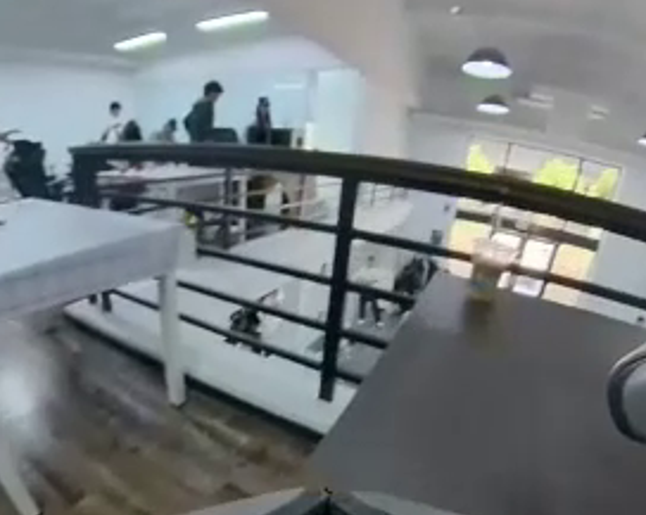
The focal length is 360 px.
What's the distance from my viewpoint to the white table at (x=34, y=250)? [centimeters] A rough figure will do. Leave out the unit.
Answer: 83
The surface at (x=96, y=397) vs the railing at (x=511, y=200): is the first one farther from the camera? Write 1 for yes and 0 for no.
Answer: 1
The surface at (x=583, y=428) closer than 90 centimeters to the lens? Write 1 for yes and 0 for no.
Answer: 1
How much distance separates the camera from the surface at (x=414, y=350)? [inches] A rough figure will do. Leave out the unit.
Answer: 21
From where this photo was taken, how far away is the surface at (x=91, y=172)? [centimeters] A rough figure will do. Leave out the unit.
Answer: 169
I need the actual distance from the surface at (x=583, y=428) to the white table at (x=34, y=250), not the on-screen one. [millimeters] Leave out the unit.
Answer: 1226
